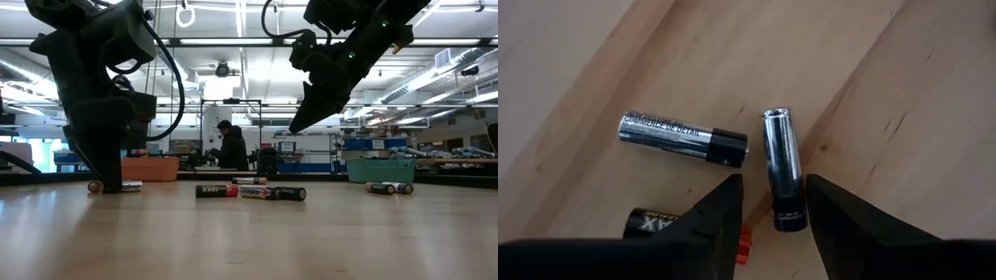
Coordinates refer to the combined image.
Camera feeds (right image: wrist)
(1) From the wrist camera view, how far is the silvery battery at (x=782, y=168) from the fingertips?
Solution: Around 1.8 centimetres, I'd say.
